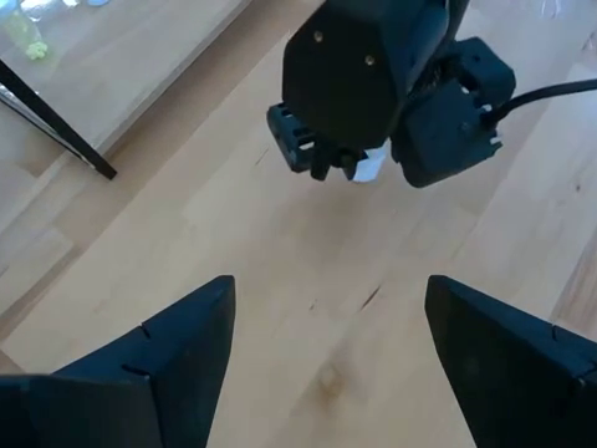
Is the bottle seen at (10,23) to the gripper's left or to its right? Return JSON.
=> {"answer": "left"}
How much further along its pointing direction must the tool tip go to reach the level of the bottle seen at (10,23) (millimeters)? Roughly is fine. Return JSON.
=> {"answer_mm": 294}
